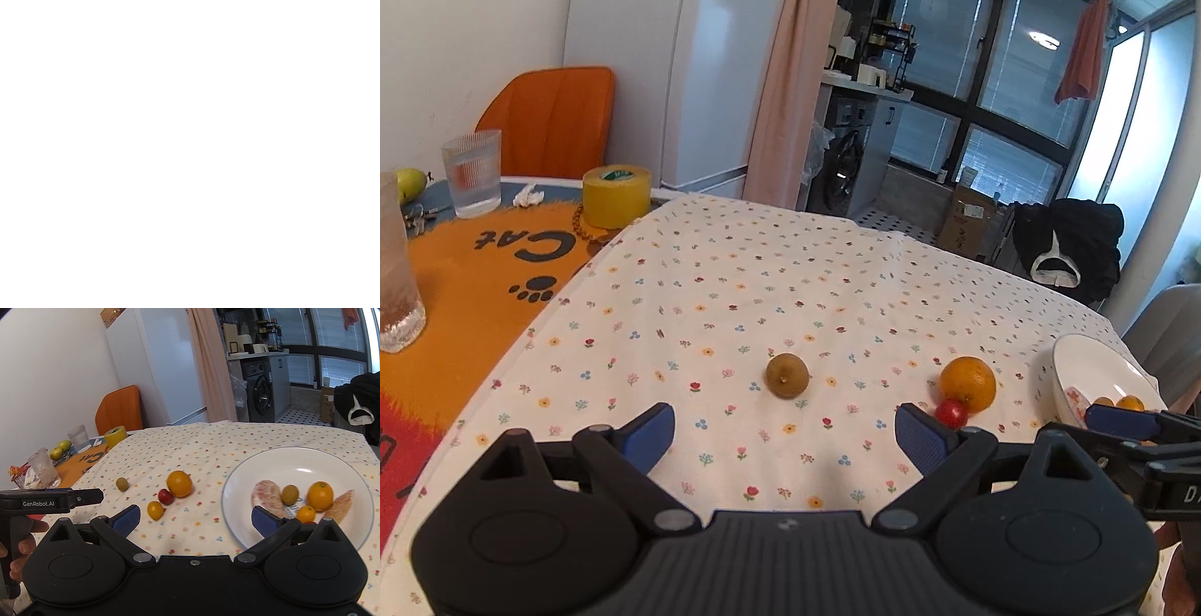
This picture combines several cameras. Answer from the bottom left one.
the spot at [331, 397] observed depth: 160 centimetres
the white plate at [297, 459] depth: 25 centimetres
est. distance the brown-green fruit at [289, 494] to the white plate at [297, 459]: 8 centimetres
